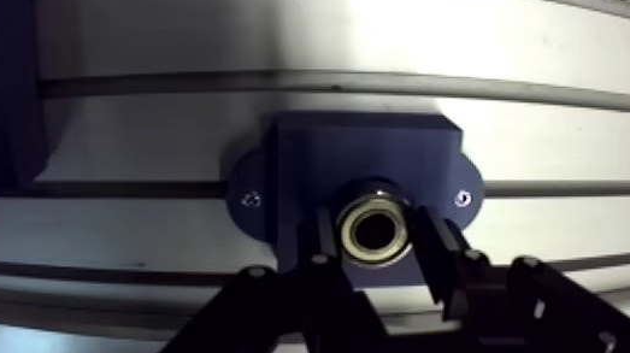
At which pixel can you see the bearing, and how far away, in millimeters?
(375,229), 182 millimeters

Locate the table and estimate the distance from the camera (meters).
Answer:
[389, 46], 0.187 meters

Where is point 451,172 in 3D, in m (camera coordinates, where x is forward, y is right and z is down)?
(0.186, 0.056, -0.002)

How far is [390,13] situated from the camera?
7.19 inches

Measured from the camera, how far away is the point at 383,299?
0.780 feet

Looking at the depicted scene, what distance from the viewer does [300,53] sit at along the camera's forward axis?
18.6 centimetres

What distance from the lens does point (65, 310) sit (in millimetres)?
226

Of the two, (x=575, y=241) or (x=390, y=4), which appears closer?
(x=390, y=4)

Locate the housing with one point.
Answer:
(359, 149)

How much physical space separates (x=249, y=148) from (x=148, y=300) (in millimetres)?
102

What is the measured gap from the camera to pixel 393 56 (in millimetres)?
189

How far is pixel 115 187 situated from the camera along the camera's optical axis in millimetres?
206

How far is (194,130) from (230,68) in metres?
0.032

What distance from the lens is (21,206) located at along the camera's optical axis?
201 millimetres

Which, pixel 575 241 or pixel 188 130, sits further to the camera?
pixel 575 241

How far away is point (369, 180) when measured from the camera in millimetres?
182

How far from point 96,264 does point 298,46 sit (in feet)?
0.484

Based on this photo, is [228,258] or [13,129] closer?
[13,129]

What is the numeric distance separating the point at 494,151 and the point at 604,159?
0.073m

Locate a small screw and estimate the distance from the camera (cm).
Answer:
(251,200), 19.9 cm

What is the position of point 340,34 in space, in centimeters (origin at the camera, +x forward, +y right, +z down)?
(18.4, 1.1, -5.8)
